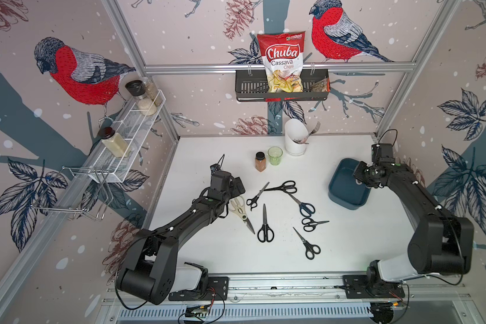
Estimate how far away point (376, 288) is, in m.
0.683
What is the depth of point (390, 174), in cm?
61.3
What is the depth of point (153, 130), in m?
1.065
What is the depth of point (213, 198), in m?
0.698
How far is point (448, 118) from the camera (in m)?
0.794
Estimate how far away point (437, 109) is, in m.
0.840
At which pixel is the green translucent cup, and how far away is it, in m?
(275, 153), 1.090 m
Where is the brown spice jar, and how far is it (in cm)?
(260, 159), 100.6 cm
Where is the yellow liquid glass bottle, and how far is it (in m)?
(115, 142), 0.673 m
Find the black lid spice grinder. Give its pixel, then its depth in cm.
(137, 89), 78.7 cm
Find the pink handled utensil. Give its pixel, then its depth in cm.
(317, 127), 105.1 cm
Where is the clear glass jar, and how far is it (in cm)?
(151, 89), 86.3 cm
